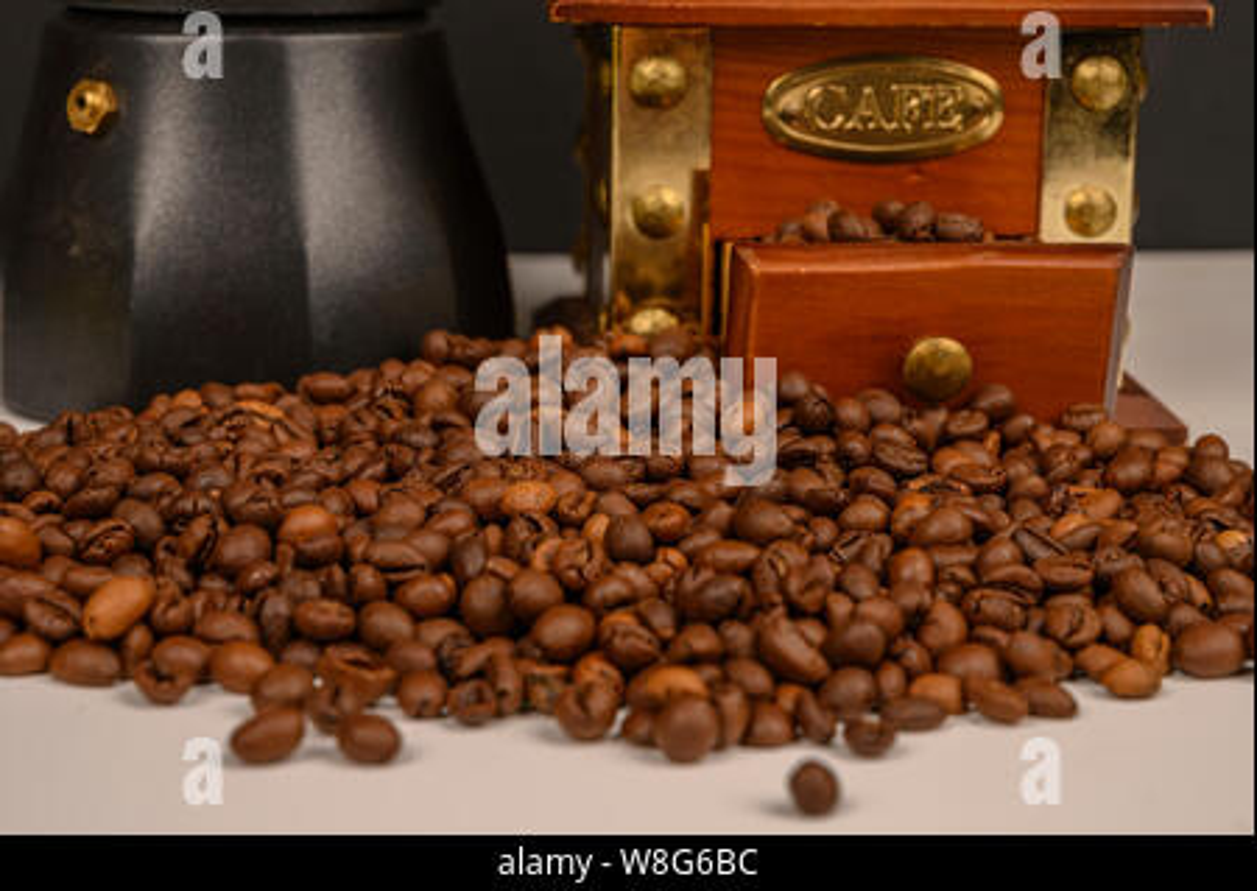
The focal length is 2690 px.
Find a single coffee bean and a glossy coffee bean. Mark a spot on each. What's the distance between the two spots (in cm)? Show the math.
Single coffee bean: at (1208, 652), depth ≈ 42.3 cm
Glossy coffee bean: at (269, 735), depth ≈ 40.1 cm
Difference across the image ≈ 14.5 cm
Depth difference = 42.3 − 40.1 = 2.2 cm
Straight-line distance = √(difference across the image² + depth difference²) = √(14.5² + 2.2²) = 14.7 cm
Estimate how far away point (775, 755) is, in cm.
40.5
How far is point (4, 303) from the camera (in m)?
0.567
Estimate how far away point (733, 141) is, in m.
0.529
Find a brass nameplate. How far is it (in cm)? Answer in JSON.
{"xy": [884, 107], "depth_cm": 52.7}
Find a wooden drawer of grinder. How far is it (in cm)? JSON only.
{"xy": [937, 300], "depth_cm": 49.9}
